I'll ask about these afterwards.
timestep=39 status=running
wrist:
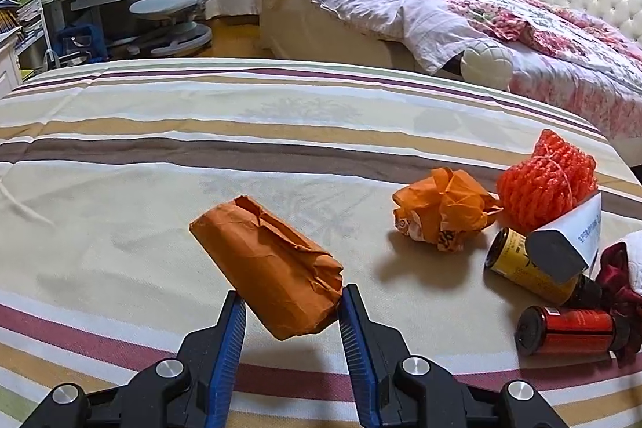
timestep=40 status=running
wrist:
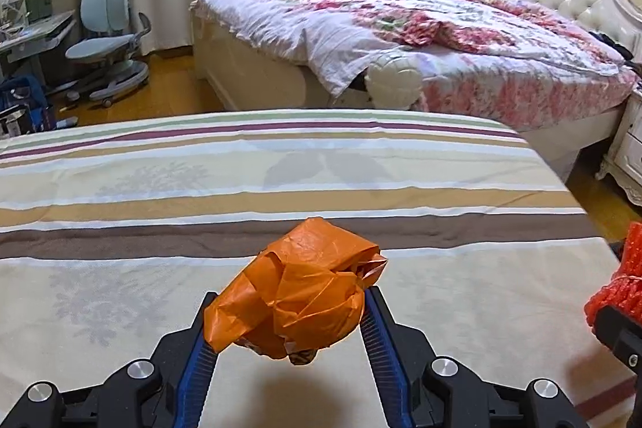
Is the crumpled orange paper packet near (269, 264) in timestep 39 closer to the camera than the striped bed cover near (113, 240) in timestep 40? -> yep
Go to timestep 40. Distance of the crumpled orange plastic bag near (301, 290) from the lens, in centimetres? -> roughly 9.4 cm
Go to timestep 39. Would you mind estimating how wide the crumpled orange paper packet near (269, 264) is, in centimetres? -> roughly 2.7 cm
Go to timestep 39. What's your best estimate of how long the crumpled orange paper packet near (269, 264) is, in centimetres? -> roughly 5.0 cm
